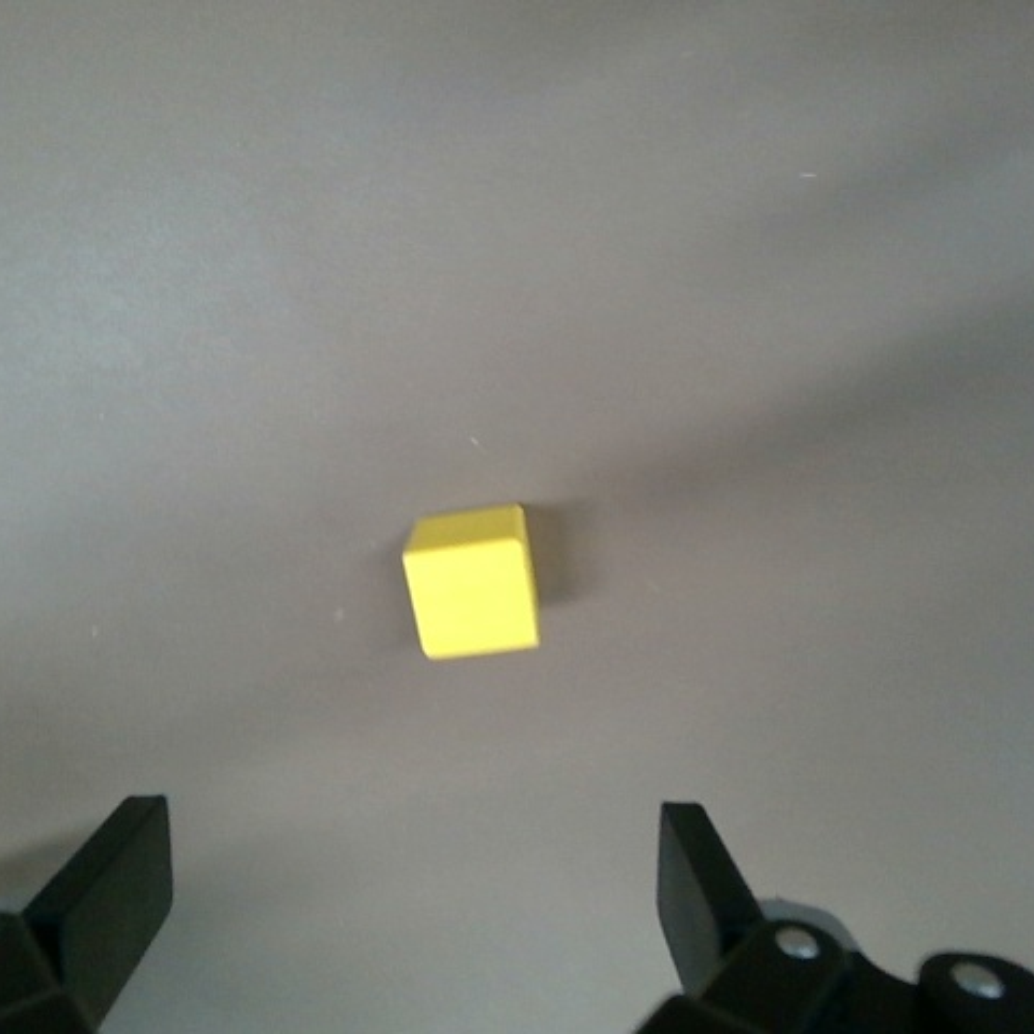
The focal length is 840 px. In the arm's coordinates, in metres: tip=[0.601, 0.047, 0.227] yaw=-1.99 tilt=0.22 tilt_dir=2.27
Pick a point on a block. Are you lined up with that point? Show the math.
Block: at (474, 584)
Where the gripper would land: (496, 494)
Gap right in the picture ≈ -0.006 m
Gap up in the picture ≈ -0.024 m
Picture right, in the arm's axes = (cos(yaw), sin(yaw)) = (cos(-1.99), sin(-1.99)) = (-0.407, -0.913)
Picture up, in the arm's axes = (-sin(yaw), cos(yaw)) = (0.913, -0.407)
Move = gap right · picture right + gap up · picture up = -0.006 · (-0.407, -0.913) + (-0.024) · (0.913, -0.407) = (-0.019, 0.015) m
New position = tip + move = (0.601, 0.047) + (-0.019, 0.015) = (0.582, 0.062) m
Length of the move = √((-0.019)² + 0.015²) = 0.024 m
Lined up (within 0.02 m)? 0.024 ≥ 0.02, so no
